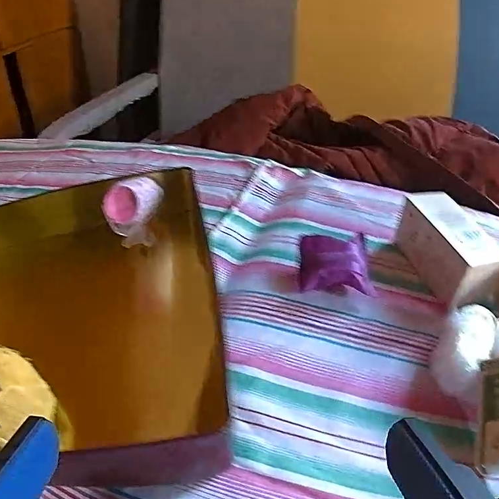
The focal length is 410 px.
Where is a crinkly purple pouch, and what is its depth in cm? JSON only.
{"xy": [332, 262], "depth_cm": 29.5}
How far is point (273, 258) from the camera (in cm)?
34.7
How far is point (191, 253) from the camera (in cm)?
36.0
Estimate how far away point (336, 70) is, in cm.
78.9
